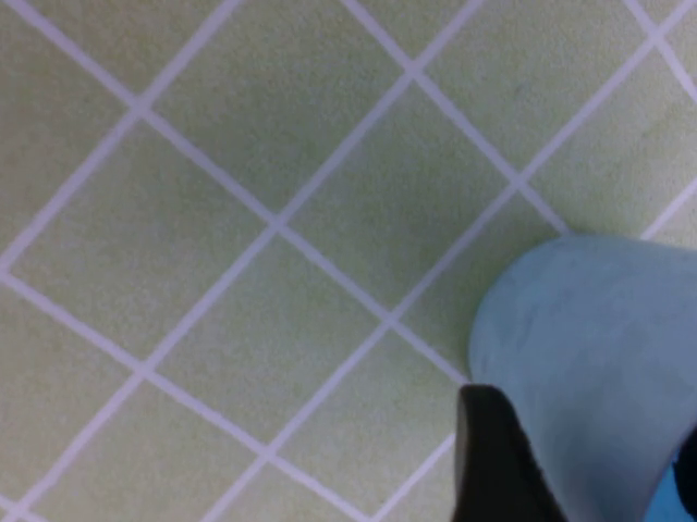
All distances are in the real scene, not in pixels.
Question: The spot at (318, 237) is how far from the spot at (221, 418)? Say it as you would aloud.
Answer: Five centimetres.

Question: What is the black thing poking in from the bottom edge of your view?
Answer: Probably a gripper finger

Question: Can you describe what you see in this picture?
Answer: A rounded light-blue object, which looks like a cup, sits on a greenish-beige surface with a grid of pale lilac lines, with part of a black gripper at the bottom edge.

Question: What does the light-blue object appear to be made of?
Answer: It seems to be made of plastic.

Question: What is the direct line distance between the light green tablecloth seen at (217, 216) and the small light-blue plastic tumbler seen at (594, 337)? Say it as you would aloud.
Answer: Nine centimetres.

Question: please estimate depth for the spot at (83, 338)
Say it as you would aloud.
Answer: Sixteen centimetres.

Question: Guess how far the light green tablecloth seen at (217, 216) is from the lens. Say it as you would aloud.
Answer: Sixteen centimetres.

